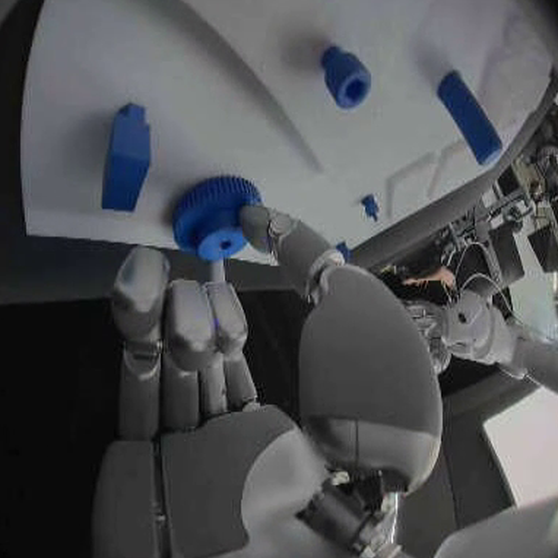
[request] what depth is the spot at pixel (184, 238) at
In meters, please.
[reply] The spot at pixel (184, 238) sits about 0.115 metres away.
[request] Camera distance of the spot at pixel (358, 124)? In meters, please.
[reply] Estimated at 0.090 metres.
[request] Which one is closer up, the spot at pixel (406, 199) or the spot at pixel (192, 237)?
[reply] That would be the spot at pixel (192, 237).
